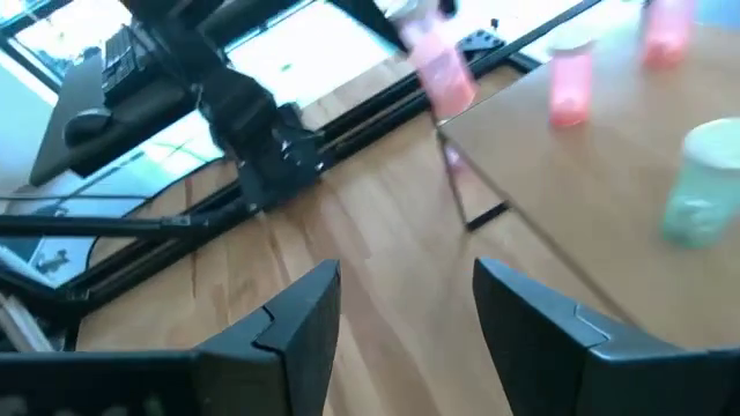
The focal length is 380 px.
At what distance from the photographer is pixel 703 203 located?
0.541 feet

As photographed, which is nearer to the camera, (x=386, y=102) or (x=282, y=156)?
(x=282, y=156)

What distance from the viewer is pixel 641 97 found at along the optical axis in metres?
0.249

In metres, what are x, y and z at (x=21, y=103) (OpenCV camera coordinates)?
(-2.506, -0.735, 2.608)

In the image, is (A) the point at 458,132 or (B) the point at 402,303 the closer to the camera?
(A) the point at 458,132

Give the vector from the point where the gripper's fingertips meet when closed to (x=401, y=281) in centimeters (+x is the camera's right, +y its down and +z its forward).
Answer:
(1.5, 5.9, 28.6)

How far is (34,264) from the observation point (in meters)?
0.509

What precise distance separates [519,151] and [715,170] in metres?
0.118

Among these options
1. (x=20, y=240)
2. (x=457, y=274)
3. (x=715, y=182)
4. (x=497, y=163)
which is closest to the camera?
(x=715, y=182)

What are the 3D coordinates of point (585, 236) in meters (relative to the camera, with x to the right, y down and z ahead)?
(0.115, 0.016, 0.206)

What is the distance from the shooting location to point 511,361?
84 mm

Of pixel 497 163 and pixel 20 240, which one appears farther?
pixel 20 240

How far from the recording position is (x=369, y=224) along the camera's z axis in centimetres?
45.6

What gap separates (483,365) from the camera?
1.051 feet

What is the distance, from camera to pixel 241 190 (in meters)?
0.564

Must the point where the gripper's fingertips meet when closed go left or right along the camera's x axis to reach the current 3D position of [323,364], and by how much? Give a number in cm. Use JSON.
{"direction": "left", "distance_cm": 2.3}

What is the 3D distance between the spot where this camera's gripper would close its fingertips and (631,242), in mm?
151

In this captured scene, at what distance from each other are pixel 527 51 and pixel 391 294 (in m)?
0.390

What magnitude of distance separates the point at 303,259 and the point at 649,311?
14.13 inches

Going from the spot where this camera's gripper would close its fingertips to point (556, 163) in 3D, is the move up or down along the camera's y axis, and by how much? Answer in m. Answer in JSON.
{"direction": "up", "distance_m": 0.047}

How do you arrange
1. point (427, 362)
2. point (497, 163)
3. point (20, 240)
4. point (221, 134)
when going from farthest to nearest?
point (20, 240)
point (221, 134)
point (427, 362)
point (497, 163)

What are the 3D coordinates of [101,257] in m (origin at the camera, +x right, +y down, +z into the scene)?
(-0.447, 0.079, 0.599)

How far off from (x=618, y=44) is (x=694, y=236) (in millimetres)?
178

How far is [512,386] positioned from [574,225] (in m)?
0.155

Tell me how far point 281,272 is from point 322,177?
0.151 meters

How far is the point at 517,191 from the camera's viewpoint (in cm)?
23.8

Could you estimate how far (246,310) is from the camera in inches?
17.38
